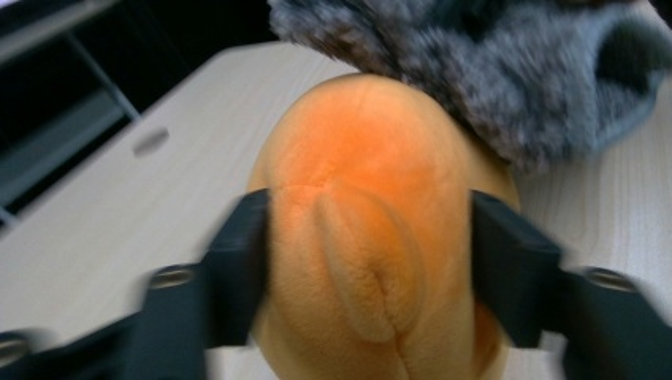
### Depth-wise, which is further back, the spot at pixel (297, 64) or the spot at pixel (122, 301)?
A) the spot at pixel (297, 64)
B) the spot at pixel (122, 301)
A)

### Estimate, in the real 3D scene, the distance from the spot at pixel (122, 200) to the spot at pixel (297, 64).
A) 10.5 inches
B) 3.2 inches
C) 5.8 inches
D) 1.8 inches
A)

### Is the spot at pixel (604, 24) farther from the camera than the spot at pixel (214, 21), or is it the other way around?
A) the spot at pixel (214, 21)
B) the spot at pixel (604, 24)
A)

### Which is farther out, the spot at pixel (122, 200) or the spot at pixel (400, 181)?
A) the spot at pixel (122, 200)
B) the spot at pixel (400, 181)
A)

### Taking 9 inches as the threshold, is the spot at pixel (159, 133) beyond it from the camera?
A) Yes
B) No
A)

### If you measured straight from the spot at pixel (122, 301) to the spot at pixel (604, 24) with a ruler, what would you get?
A) 17.4 inches
B) 12.3 inches
C) 24.5 inches
D) 8.7 inches
B)

